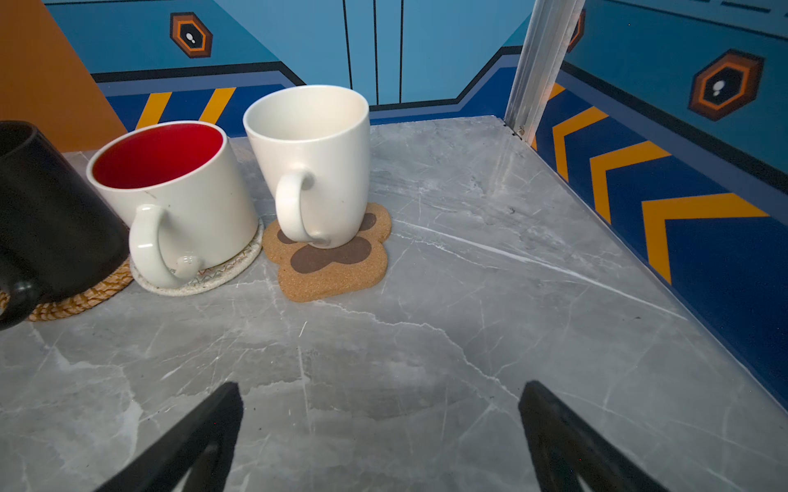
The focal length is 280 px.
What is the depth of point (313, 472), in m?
0.147
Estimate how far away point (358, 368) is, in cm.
18.1
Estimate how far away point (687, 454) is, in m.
0.150
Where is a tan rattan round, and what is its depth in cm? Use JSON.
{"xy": [85, 298], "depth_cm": 21.4}
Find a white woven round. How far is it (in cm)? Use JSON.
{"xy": [222, 277], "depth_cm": 22.2}
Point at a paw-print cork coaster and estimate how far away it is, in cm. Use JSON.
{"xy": [333, 281], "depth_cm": 22.0}
